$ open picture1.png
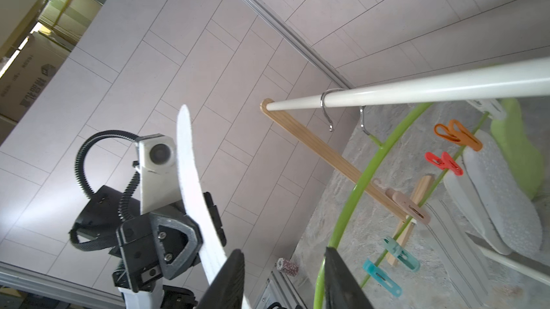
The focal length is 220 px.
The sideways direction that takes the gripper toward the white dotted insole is right.
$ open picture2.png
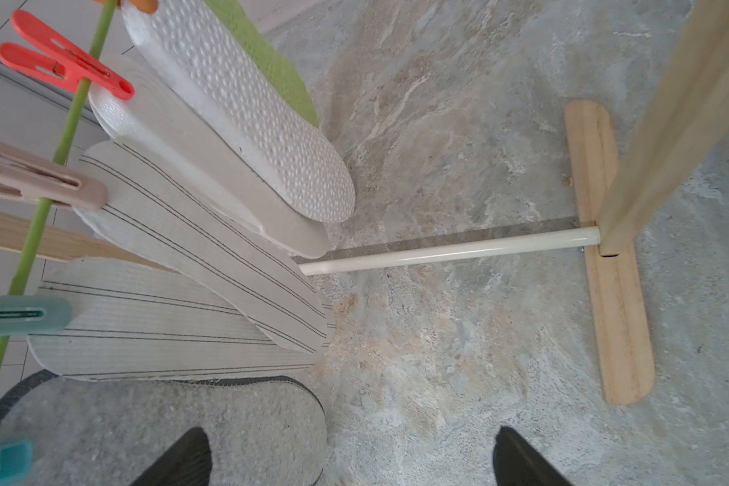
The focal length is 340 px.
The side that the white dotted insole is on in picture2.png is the left.
